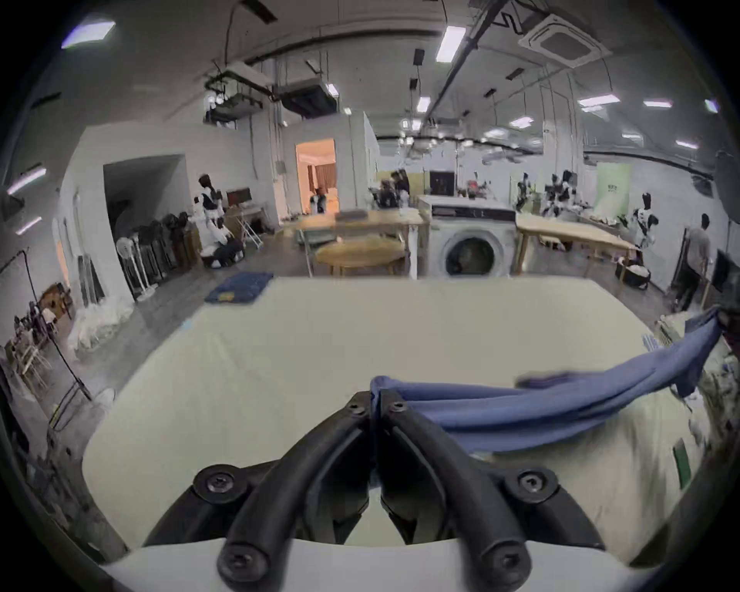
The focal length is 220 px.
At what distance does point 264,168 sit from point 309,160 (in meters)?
1.343

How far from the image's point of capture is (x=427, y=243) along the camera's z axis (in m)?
1.309

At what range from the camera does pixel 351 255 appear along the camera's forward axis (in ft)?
5.505

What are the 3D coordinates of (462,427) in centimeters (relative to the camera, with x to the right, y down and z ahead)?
(13.7, 19.4, 27.1)

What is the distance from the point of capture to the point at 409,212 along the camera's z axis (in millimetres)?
1521

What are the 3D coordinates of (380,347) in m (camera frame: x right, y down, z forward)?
(0.025, 0.132, 0.555)

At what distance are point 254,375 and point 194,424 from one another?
193 millimetres

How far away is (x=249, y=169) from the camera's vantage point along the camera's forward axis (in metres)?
4.601

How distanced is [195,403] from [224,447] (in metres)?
0.159

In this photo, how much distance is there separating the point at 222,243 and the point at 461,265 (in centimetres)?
338.7

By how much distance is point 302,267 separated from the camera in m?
2.746

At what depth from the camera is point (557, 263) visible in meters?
2.559

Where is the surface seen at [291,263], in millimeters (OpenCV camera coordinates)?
(-1114, -474, 2936)

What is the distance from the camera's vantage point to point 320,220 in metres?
1.480

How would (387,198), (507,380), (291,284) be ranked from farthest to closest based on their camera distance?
(387,198)
(291,284)
(507,380)

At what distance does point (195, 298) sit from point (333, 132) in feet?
17.204

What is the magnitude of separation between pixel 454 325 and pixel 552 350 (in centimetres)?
31.3

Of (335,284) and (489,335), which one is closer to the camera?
(489,335)

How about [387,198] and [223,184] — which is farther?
[223,184]

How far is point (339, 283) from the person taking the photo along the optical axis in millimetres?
920

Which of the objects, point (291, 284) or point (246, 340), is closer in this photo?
point (246, 340)

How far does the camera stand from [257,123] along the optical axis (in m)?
3.988

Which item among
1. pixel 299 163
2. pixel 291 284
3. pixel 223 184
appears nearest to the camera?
pixel 291 284
